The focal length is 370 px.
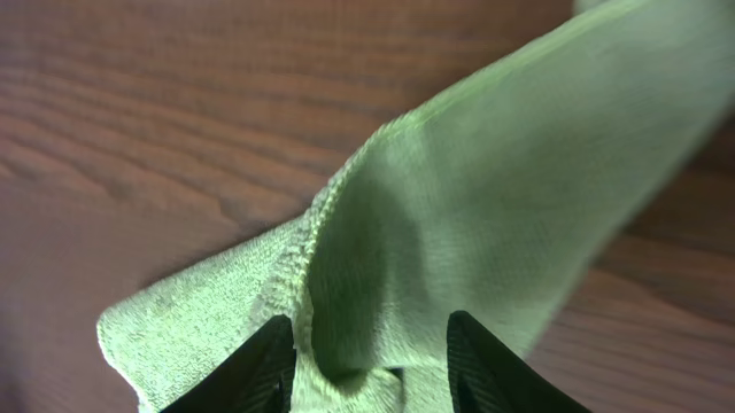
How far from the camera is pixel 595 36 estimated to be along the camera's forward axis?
0.386 ft

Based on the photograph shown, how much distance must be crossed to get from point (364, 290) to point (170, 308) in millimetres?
99

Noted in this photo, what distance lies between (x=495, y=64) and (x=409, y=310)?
0.10 m

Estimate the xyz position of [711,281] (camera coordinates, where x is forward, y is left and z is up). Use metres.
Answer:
(0.117, -0.110, -0.024)

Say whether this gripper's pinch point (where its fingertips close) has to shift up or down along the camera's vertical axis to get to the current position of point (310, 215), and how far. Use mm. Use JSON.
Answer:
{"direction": "up", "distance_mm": 31}

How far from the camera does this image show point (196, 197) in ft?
0.61

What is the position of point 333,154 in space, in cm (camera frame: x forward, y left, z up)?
(16.0, 1.3, 2.2)

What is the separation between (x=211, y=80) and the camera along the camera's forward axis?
7.09 inches

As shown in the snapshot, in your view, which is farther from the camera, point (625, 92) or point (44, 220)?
point (44, 220)

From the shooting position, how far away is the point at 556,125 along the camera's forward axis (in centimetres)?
12.4

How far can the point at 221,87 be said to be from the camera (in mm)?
178

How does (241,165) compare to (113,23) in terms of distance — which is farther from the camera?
(113,23)

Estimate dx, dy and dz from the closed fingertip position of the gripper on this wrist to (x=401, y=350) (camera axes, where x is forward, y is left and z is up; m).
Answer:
(0.051, -0.015, -0.022)

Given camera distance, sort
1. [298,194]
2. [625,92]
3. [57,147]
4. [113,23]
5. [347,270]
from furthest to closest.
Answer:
1. [57,147]
2. [113,23]
3. [298,194]
4. [347,270]
5. [625,92]

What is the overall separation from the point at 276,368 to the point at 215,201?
0.12 metres

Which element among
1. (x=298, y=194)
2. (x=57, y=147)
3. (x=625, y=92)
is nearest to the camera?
(x=625, y=92)

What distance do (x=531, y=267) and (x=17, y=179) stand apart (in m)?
0.30

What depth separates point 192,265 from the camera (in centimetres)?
18.9

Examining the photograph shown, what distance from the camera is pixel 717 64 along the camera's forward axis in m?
0.11

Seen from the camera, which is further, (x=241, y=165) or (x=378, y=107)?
(x=241, y=165)

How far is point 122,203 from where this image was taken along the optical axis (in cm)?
20.5

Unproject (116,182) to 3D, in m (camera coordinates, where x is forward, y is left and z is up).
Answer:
(0.206, 0.138, 0.012)

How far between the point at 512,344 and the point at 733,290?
6.8 centimetres

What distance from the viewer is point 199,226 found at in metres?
0.19

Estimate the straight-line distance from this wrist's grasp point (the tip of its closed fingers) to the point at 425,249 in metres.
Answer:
0.05

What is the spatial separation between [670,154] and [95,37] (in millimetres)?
274

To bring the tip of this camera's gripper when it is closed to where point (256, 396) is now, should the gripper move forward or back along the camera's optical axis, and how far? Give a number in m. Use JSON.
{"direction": "back", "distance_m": 0.028}
